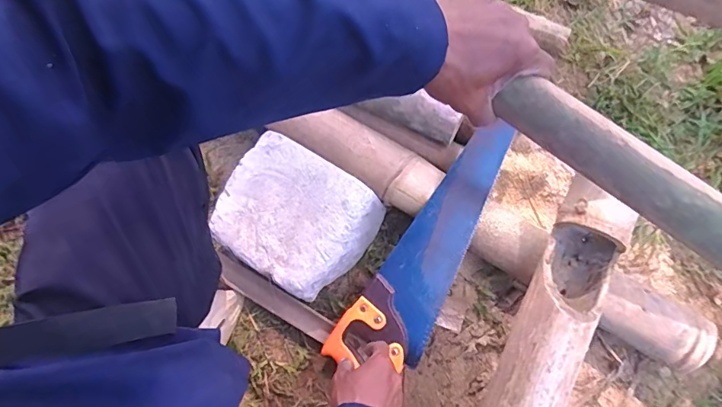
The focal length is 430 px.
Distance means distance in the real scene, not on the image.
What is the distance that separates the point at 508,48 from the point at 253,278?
51.7 centimetres

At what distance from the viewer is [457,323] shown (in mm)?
677

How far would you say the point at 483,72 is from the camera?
33.4 cm

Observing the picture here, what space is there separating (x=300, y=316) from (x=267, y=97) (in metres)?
0.466

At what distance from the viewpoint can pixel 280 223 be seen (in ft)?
2.120

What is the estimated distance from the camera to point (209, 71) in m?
0.268

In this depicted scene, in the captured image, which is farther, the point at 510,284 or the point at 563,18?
the point at 563,18

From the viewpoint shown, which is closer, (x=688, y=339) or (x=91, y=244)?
(x=91, y=244)

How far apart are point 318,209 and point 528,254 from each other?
312mm

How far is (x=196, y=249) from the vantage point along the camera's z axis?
19.92 inches

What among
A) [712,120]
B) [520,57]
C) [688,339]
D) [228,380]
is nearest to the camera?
[520,57]

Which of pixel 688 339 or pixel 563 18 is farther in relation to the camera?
pixel 563 18

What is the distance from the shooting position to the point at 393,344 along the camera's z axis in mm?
634

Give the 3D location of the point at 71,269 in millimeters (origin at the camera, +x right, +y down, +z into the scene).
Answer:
(-279, 64, 417)

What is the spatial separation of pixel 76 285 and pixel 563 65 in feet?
2.544

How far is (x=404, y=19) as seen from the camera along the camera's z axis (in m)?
0.305

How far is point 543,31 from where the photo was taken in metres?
0.701

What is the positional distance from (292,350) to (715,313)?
68.1 centimetres

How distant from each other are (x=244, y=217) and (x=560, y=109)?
18.10 inches

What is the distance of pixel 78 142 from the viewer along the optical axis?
10.05 inches

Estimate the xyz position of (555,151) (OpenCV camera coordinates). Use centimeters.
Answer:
(16.4, -4.4, 36.3)

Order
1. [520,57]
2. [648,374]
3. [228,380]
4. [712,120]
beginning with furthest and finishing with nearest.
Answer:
[712,120] > [648,374] > [228,380] > [520,57]

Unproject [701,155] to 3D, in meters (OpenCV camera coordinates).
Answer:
(0.571, -0.081, 0.724)
